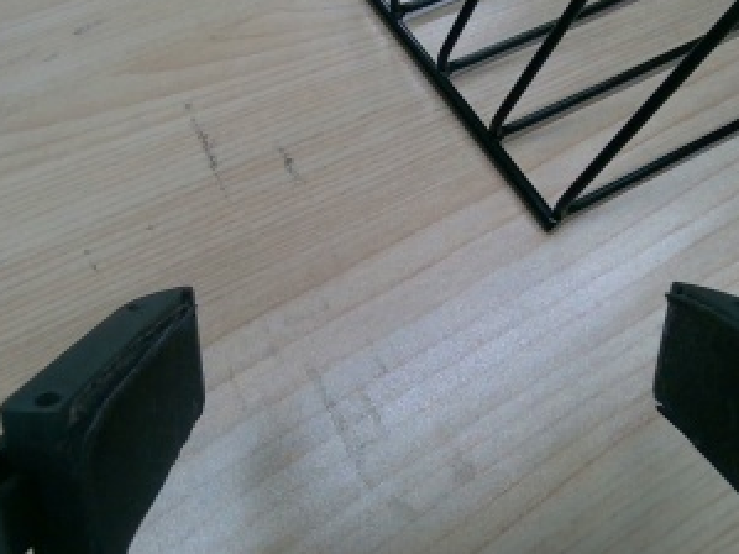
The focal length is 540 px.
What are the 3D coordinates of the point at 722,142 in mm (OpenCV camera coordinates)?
(107, -41, 160)

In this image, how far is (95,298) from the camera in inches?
5.75

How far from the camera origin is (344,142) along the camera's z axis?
0.542 feet

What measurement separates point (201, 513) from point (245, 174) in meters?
0.094

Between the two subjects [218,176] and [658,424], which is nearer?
[658,424]

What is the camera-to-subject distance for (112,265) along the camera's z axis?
0.492 ft

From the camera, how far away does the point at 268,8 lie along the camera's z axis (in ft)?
0.627

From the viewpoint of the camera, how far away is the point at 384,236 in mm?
151

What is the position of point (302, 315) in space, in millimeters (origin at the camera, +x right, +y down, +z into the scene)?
(-18, 10, 142)

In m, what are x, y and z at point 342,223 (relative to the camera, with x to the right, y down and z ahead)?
(-0.008, -0.015, 0.153)

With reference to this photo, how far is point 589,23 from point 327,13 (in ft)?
0.298

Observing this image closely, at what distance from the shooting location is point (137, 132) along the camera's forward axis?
0.169 m

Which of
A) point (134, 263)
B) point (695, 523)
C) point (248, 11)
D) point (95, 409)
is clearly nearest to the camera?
point (95, 409)

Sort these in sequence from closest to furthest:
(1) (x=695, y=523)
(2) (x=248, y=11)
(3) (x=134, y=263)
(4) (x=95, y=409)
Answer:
(4) (x=95, y=409) → (1) (x=695, y=523) → (3) (x=134, y=263) → (2) (x=248, y=11)

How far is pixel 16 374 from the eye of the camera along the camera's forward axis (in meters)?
0.137

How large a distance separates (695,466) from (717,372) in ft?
0.221

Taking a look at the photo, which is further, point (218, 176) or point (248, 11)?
point (248, 11)

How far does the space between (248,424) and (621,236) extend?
0.111 metres

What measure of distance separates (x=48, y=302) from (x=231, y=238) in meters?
0.052

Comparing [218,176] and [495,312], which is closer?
[495,312]

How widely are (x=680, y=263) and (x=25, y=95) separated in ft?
0.687

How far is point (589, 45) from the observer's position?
178mm

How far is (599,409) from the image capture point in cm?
12.8
